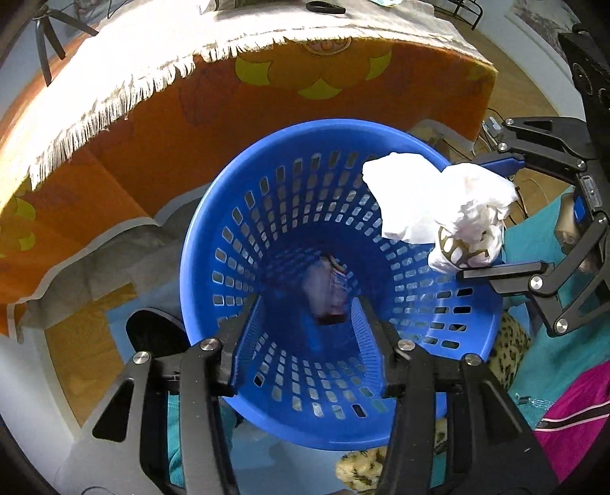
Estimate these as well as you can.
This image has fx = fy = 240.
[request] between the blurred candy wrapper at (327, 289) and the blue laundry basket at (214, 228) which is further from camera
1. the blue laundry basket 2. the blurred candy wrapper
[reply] 2
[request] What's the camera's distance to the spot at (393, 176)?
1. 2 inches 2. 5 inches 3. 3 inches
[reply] 2
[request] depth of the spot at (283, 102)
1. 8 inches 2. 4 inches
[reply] 1
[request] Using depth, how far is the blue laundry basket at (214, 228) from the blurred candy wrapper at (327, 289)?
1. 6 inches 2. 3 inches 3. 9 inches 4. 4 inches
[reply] 3
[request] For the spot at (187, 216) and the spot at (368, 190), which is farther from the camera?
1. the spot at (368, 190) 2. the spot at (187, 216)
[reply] 2
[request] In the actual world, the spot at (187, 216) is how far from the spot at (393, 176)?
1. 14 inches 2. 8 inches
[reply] 1
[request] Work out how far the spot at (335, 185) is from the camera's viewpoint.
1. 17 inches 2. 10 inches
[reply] 2
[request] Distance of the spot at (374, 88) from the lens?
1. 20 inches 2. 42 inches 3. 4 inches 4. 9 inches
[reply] 4
